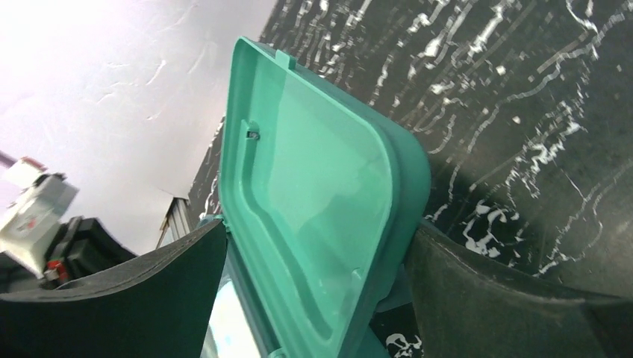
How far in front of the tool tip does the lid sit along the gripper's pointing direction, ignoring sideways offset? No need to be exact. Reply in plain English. It's 46 millimetres.
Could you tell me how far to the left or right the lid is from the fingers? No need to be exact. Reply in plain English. About 8 millimetres to the right, I think.
